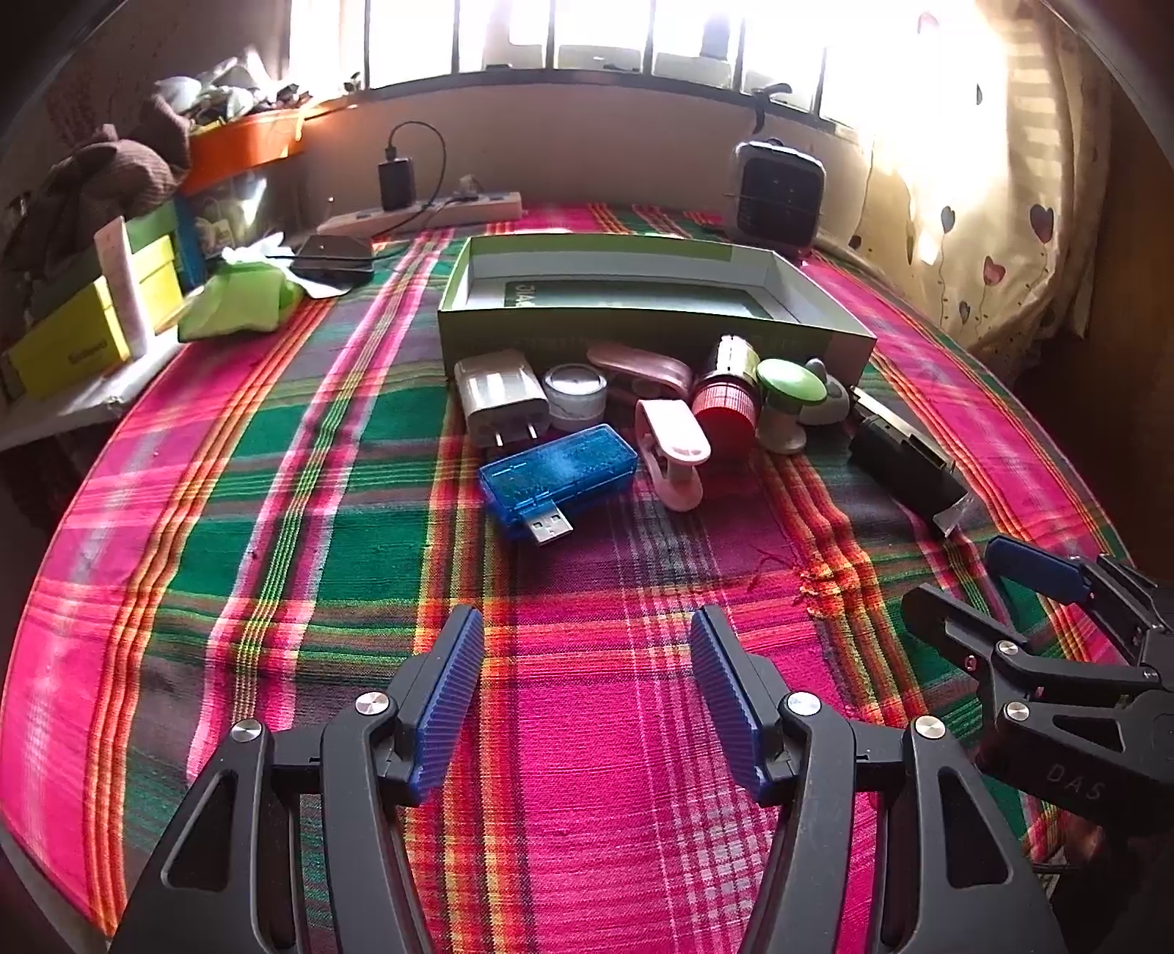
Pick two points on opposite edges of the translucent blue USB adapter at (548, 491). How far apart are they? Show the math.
Real span ≈ 5.3 cm
Endpoints: (492, 512), (637, 459)
Span in pixels = √((637 − 492)² + (512 − 459)²) = 154 px
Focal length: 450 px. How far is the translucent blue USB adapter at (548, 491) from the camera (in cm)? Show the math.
Depth = focal length × real span ÷ span in pixels = 450 × 5.3 ÷ 154 = 15.5 cm
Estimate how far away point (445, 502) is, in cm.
15.9
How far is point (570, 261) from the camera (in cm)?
30.5
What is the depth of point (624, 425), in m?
0.195
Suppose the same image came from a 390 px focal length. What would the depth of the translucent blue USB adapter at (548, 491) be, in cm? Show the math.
Depth = focal length × real span ÷ span in pixels = 390 × 5.3 ÷ 154 = 13.4 cm
